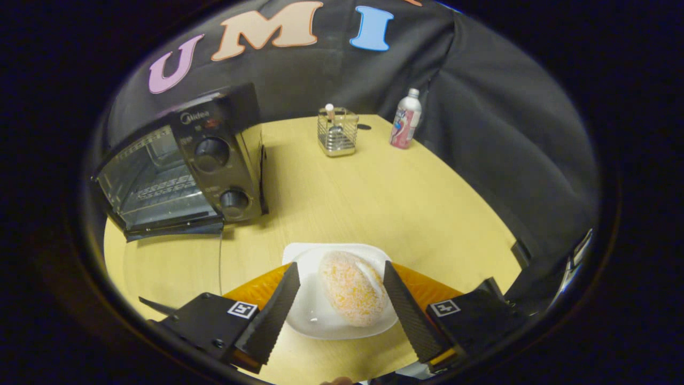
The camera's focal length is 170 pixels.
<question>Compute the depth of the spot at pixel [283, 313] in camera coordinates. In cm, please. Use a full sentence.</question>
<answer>The distance from the camera to the spot at pixel [283, 313] is 8.6 centimeters.</answer>
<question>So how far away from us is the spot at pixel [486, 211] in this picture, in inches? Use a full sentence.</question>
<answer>The estimated depth of the spot at pixel [486, 211] from the camera is 12.9 inches.</answer>
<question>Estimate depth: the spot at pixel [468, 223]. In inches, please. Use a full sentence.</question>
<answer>Relative to the camera, the spot at pixel [468, 223] sits at a depth of 11.6 inches.</answer>
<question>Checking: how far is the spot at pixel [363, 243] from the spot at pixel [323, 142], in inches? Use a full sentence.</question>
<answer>The vector from the spot at pixel [363, 243] to the spot at pixel [323, 142] has a length of 10.6 inches.</answer>
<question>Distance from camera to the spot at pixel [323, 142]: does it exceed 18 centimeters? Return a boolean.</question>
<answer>true</answer>
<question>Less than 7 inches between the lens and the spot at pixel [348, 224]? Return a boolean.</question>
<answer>false</answer>
